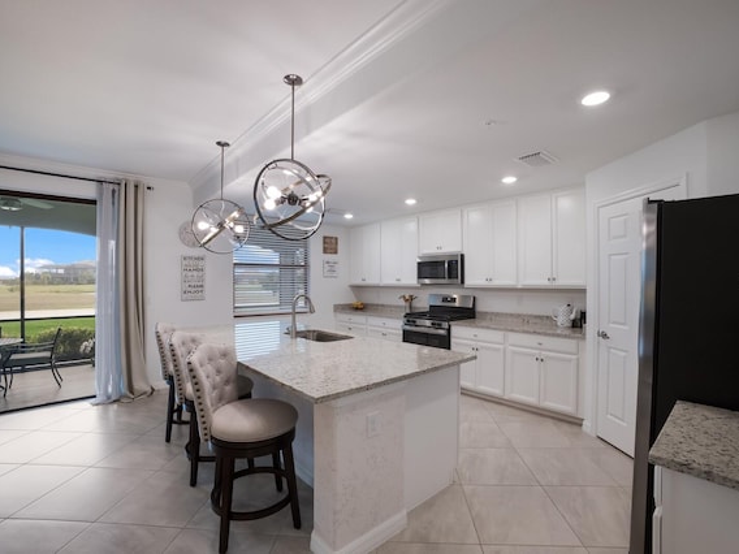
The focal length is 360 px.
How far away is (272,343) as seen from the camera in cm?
277

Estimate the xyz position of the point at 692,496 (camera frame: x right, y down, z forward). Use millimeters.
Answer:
(883, 599, 963)

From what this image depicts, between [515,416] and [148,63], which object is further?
[515,416]

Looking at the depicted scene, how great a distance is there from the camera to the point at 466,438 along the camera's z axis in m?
3.10

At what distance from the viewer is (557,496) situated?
2262 millimetres

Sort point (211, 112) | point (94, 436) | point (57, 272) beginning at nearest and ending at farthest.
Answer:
point (211, 112) < point (94, 436) < point (57, 272)

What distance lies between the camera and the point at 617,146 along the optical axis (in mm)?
2565

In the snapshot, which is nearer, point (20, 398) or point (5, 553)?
point (5, 553)

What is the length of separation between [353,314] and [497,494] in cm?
391

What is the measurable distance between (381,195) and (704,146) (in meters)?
2.76

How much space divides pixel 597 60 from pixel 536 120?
0.60 m

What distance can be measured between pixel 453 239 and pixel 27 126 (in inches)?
171

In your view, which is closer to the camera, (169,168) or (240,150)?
(240,150)

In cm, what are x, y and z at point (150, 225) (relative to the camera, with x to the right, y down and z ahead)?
(-266, -62, 435)

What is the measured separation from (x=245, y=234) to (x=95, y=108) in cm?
133

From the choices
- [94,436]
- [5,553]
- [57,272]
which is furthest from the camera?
[57,272]

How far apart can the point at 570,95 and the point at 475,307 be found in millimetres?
3304

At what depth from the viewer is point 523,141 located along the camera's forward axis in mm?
2488

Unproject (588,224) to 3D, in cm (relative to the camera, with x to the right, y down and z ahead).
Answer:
(199, -48, 321)

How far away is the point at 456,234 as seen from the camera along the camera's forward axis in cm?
472

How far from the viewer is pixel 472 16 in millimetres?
1432

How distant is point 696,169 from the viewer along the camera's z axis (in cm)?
222

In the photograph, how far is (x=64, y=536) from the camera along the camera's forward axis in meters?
1.92
